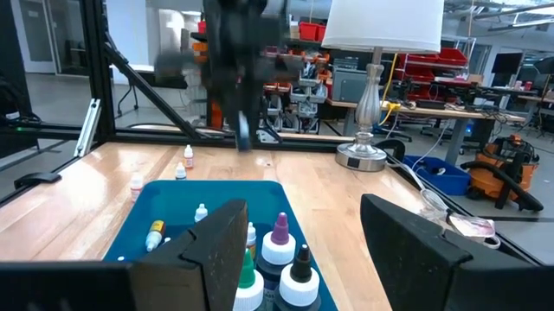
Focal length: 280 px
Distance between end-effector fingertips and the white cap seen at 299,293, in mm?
I estimate 108 millimetres.

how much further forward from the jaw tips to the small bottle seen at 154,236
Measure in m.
0.196 metres along the approach axis.

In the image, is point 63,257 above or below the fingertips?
In the image, point 63,257 is below the fingertips.

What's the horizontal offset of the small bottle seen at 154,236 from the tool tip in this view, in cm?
16.4 centimetres left, more or less.

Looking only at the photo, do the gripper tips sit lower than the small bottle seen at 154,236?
No.

